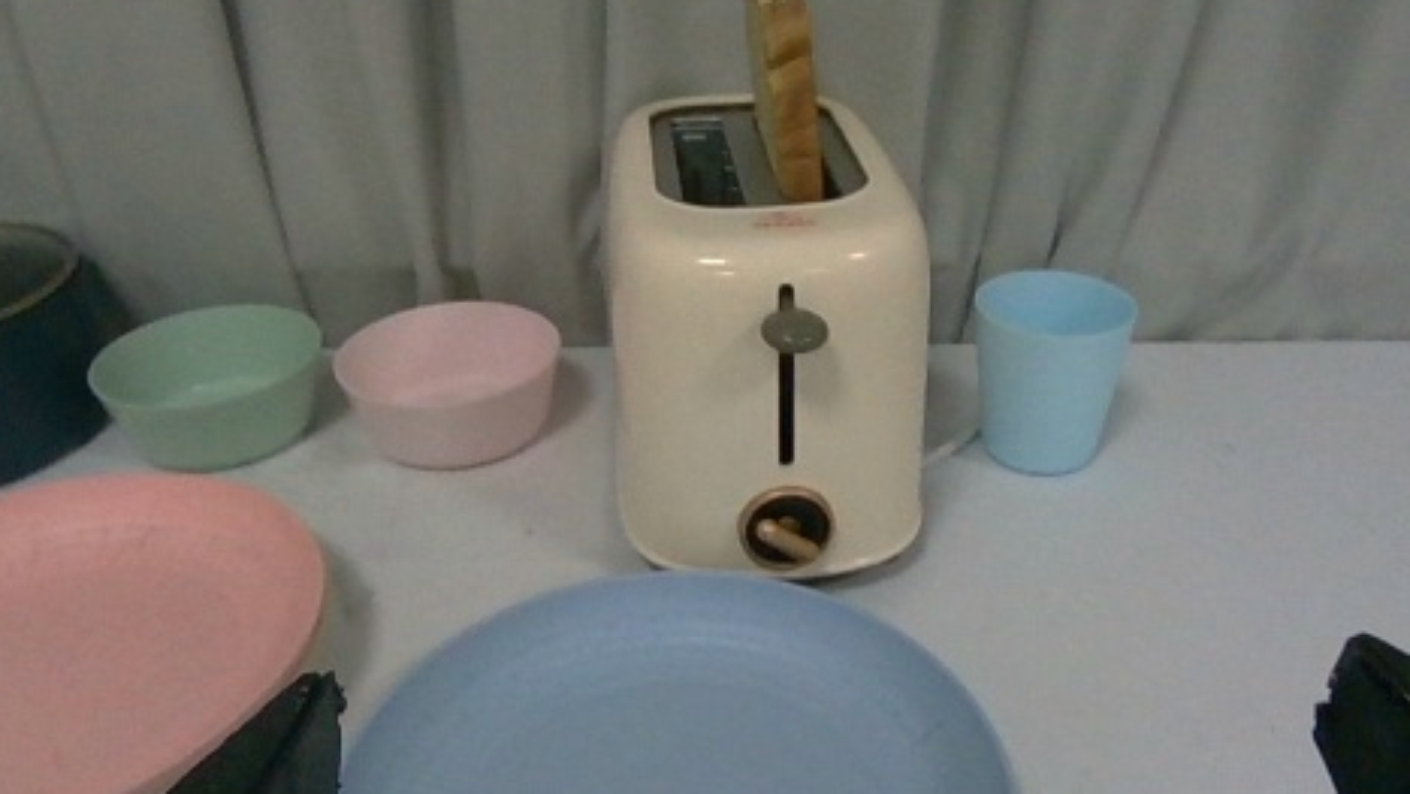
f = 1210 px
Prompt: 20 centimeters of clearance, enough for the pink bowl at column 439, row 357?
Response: Yes

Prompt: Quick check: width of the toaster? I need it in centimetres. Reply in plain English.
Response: The toaster is approximately 12.7 centimeters in width.

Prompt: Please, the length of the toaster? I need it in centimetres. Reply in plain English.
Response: The true length of the toaster, not its pixel size, is 18.5 centimeters.

